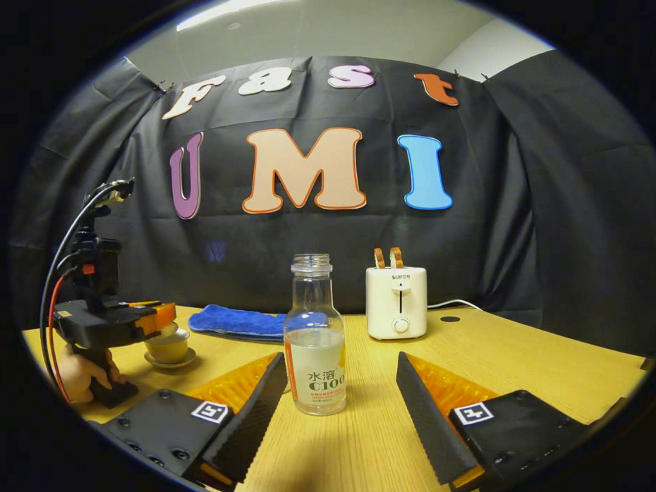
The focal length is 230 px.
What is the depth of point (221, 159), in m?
0.611
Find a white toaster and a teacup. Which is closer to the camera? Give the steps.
White toaster: pixel (395, 302), depth: about 42.7 cm
Teacup: pixel (168, 347), depth: about 23.1 cm
Compare the depths: 23.1 < 42.7
Closer to the camera: teacup
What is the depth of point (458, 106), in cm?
66.1
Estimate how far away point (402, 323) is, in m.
0.413
